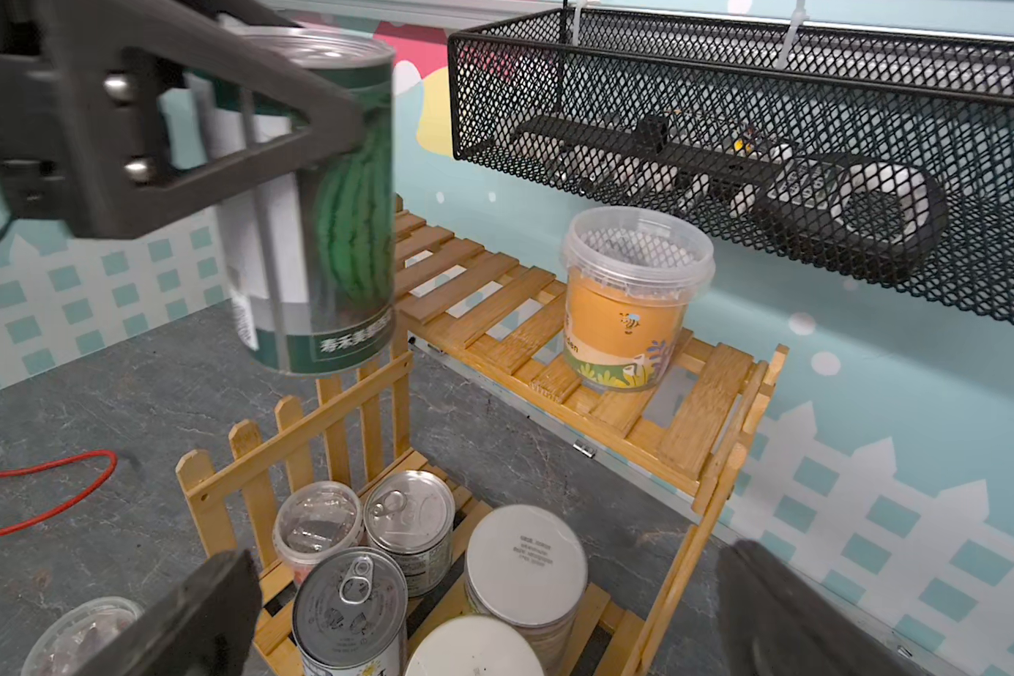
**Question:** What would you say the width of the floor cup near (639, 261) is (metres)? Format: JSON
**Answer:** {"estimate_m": 0.056}

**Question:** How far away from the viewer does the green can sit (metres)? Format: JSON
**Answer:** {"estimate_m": 0.183}

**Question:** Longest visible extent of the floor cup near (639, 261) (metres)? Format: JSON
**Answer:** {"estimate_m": 0.086}

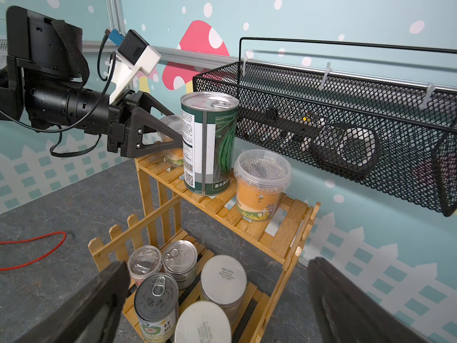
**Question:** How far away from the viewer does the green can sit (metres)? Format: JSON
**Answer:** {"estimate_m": 0.220}

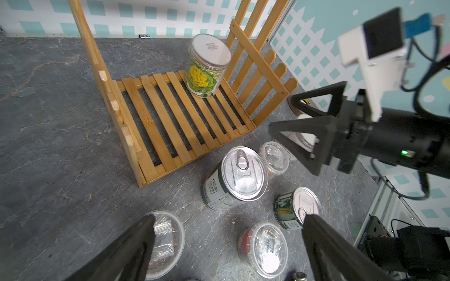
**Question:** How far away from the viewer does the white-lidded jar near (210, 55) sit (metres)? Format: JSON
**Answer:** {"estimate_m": 0.310}

